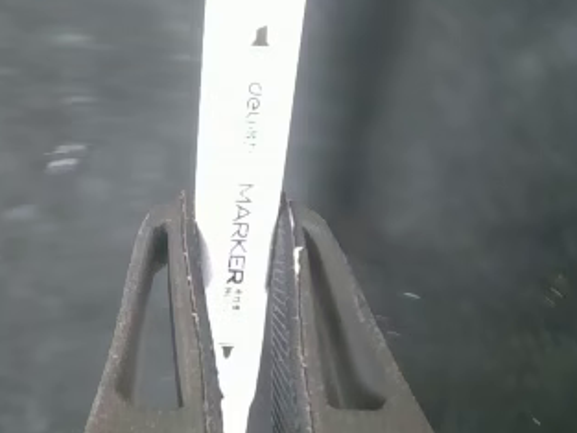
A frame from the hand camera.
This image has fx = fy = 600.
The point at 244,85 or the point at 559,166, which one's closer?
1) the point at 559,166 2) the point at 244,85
2)
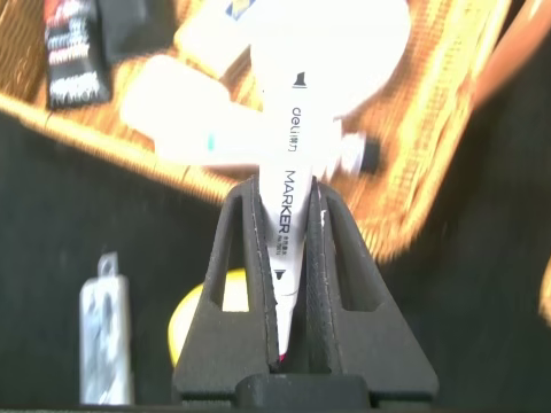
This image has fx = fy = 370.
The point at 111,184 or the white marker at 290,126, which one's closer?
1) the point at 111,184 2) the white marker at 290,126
2)
